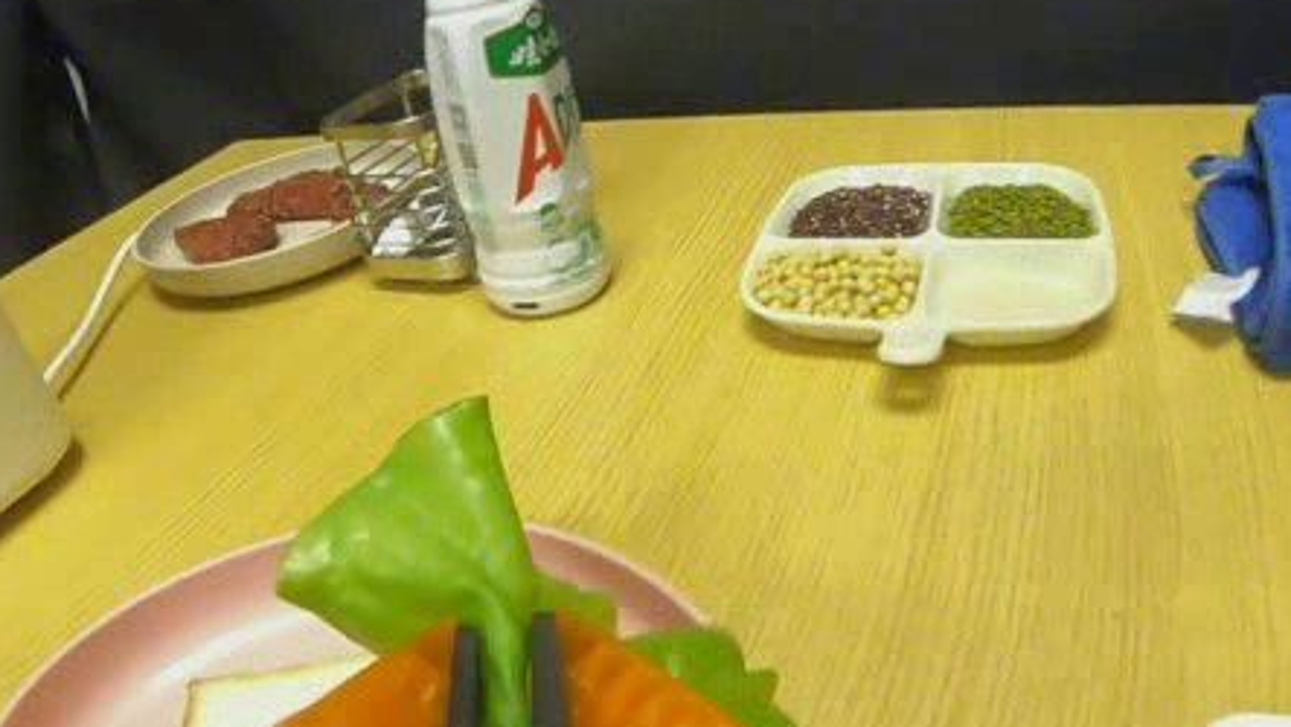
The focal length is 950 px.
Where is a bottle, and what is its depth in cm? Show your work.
Position in the image: (492, 47)
Edges: (439, 129), (575, 100)
Size in the image = √((575 - 439)² + (129 - 100)²) = 139 px
True size ≈ 6.1 cm
Depth = focal length × true size / size in the image = 950 × 6.1 / 139 = 41.7 cm
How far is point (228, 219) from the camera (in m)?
0.60
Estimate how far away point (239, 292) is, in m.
0.52
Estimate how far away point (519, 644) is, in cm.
13.2
